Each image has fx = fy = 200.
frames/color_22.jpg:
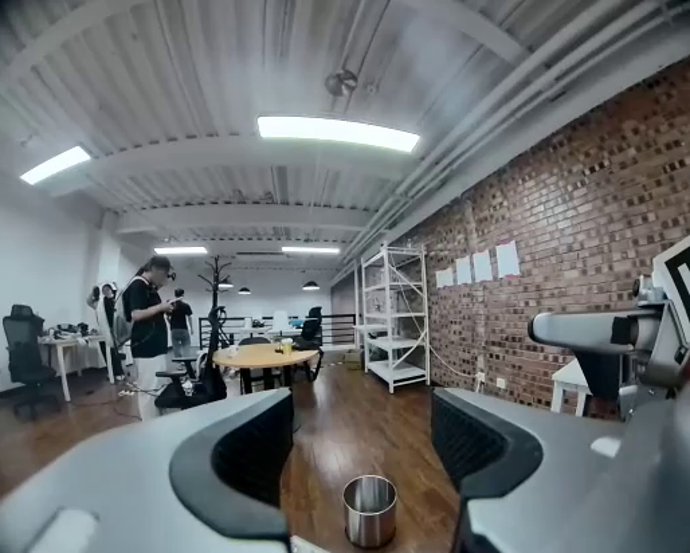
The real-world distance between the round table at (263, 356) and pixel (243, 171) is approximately 238 cm.
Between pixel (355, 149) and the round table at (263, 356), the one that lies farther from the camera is pixel (355, 149).
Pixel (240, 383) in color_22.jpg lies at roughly 221 cm from the camera.
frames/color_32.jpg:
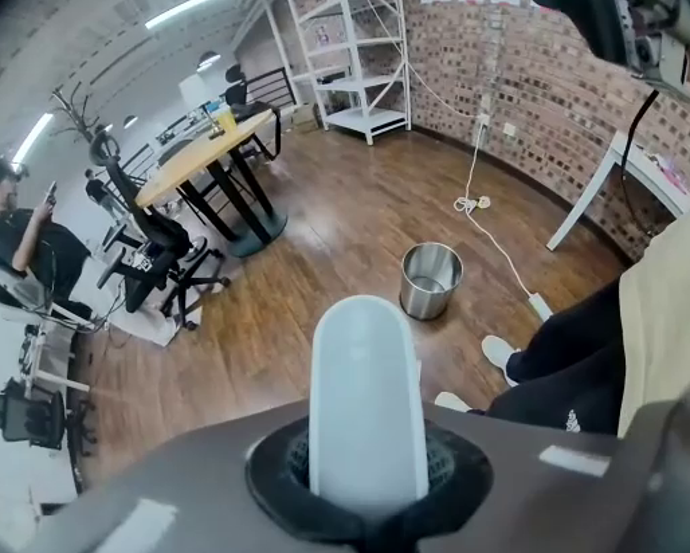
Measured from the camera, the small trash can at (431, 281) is 98 cm away.
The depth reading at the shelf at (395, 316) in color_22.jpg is 250 cm.
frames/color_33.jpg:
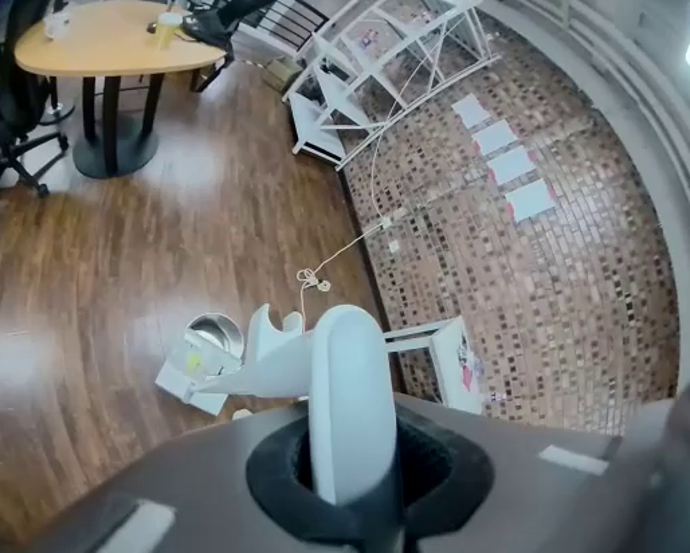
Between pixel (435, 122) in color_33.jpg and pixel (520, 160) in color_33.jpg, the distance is 78 cm.
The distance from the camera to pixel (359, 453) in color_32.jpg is 6 cm.
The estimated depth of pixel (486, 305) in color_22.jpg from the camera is 166 cm.
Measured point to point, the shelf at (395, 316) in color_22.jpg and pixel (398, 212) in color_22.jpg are 159 cm apart.
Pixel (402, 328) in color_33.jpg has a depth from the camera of 173 cm.
